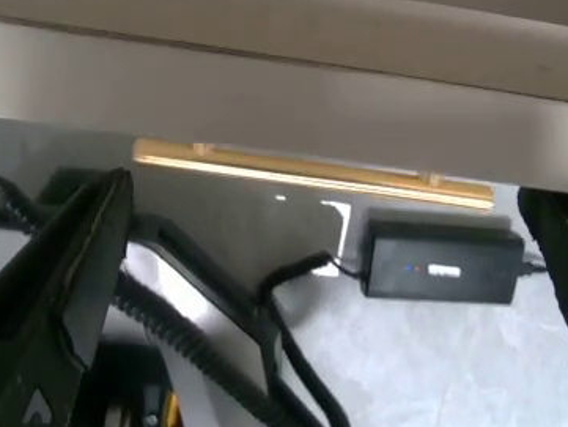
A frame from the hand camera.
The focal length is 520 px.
camera to the spot at pixel (x=243, y=382) distance pls 48.5cm
Check which of the spot at pixel (x=356, y=311) and the spot at pixel (x=121, y=145) is farther from the camera. the spot at pixel (x=356, y=311)
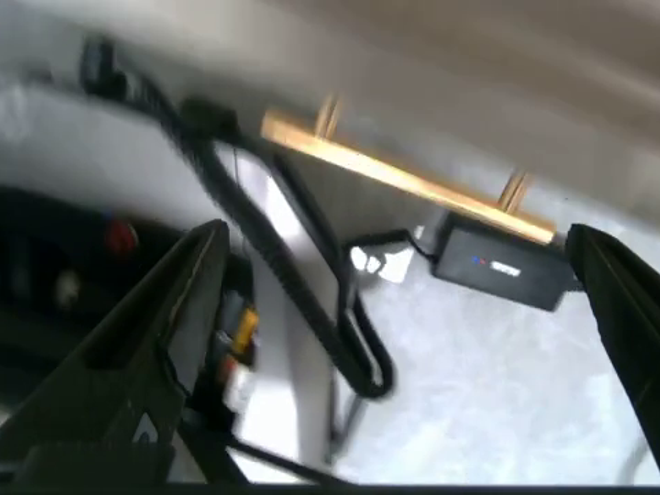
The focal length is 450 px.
camera to the spot at pixel (x=571, y=414) distance pls 83.2cm
Check which of the spot at pixel (x=278, y=431) and the spot at pixel (x=153, y=246) is farther from the camera. the spot at pixel (x=278, y=431)
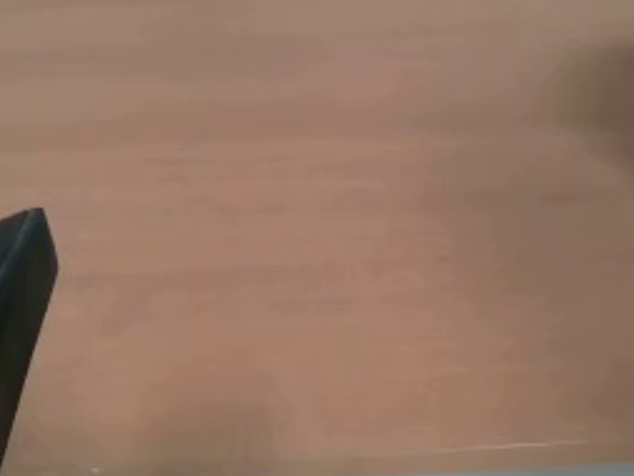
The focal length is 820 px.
camera to the spot at pixel (x=575, y=364) distance pls 38.8cm
Check which of the spot at pixel (x=76, y=419) and the spot at pixel (x=512, y=73) is farther from the camera. the spot at pixel (x=512, y=73)
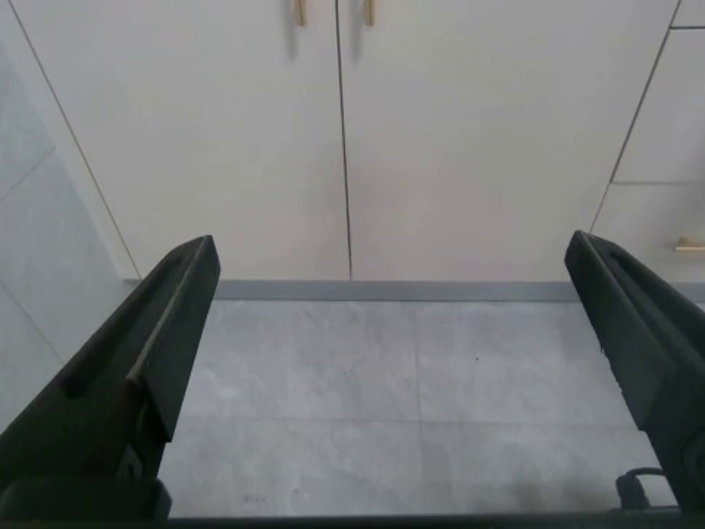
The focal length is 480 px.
camera to the spot at pixel (x=265, y=130) distance pls 72.4cm
Check which of the spot at pixel (x=24, y=75) and the spot at pixel (x=381, y=310) is farther from the camera. the spot at pixel (x=381, y=310)
